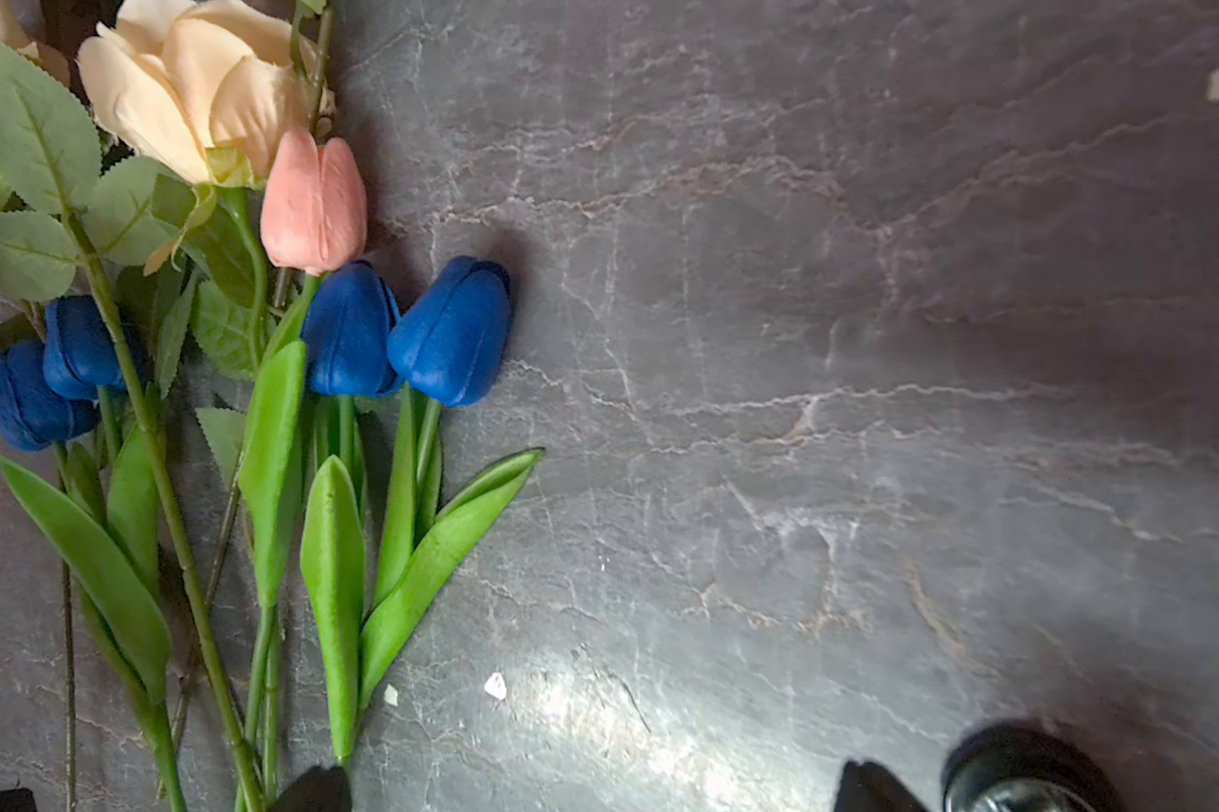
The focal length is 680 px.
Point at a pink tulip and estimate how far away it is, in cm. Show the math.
Position in the image: (309, 220)
Opposite edges: (265, 193), (365, 212)
Size in pixels = √((365 − 265)² + (212 − 193)²) = 102 px
True size ≈ 3.3 cm
Depth = focal length × true size / size in pixels = 680 × 3.3 / 102 = 22.0 cm
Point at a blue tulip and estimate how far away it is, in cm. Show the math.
Position in the image: (450, 338)
Opposite edges: (424, 393), (491, 260)
Size in pixels = √((491 − 424)² + (393 − 260)²) = 149 px
True size ≈ 4.3 cm
Depth = focal length × true size / size in pixels = 680 × 4.3 / 149 = 19.6 cm
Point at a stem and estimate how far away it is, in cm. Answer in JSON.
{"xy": [95, 267], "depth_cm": 27.7}
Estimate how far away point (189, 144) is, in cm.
22.9
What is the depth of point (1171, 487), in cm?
14.9
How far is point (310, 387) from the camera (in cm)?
22.2
